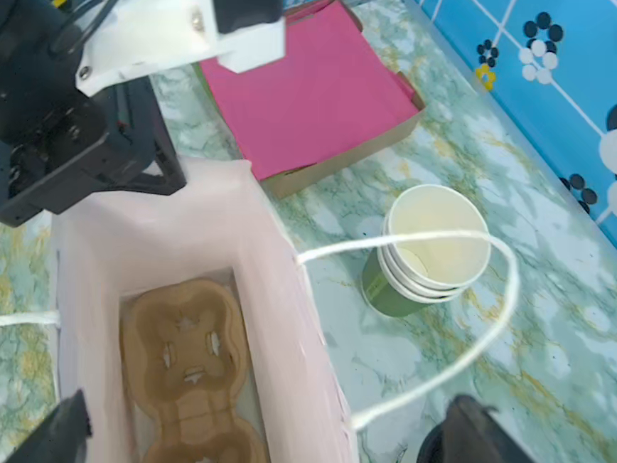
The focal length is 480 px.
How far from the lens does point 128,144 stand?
18.8cm

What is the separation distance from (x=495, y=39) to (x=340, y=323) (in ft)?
1.429

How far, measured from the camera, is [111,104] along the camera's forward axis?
7.28 inches

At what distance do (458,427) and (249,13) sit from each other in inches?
6.29

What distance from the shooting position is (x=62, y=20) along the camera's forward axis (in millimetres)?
180

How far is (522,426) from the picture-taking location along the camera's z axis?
0.535m

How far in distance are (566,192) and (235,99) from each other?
1.471 feet

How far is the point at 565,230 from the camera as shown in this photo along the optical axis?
2.101ft

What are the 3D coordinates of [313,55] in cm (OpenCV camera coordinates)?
(0.6, -21.5, 59.8)

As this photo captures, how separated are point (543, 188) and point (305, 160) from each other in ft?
1.079

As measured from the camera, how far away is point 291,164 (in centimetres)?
53.0

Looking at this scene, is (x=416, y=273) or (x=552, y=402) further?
(x=552, y=402)

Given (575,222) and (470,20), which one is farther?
(470,20)

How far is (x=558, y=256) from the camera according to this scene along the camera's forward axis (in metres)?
0.623

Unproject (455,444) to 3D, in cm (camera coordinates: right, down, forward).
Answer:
(2.4, 3.3, 9.1)

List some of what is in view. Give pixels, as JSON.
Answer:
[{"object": "brown pulp cup holder", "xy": [193, 423]}]

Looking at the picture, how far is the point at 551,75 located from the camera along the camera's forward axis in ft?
2.078
